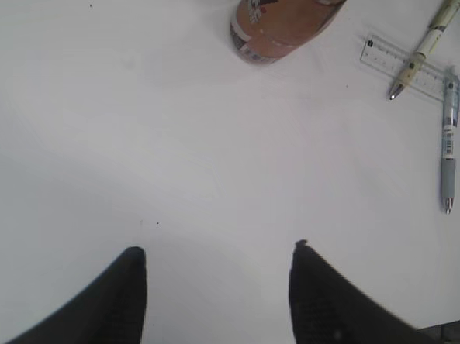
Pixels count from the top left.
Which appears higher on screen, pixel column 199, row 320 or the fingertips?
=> The fingertips.
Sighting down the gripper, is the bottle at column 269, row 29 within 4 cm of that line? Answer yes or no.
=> No.
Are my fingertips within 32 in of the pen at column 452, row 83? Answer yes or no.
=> Yes.
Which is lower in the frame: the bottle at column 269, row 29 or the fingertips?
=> The fingertips.
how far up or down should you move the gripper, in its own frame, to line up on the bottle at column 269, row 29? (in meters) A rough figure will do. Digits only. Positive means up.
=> 0.07
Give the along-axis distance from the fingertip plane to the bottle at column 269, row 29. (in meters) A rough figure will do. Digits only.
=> 0.18
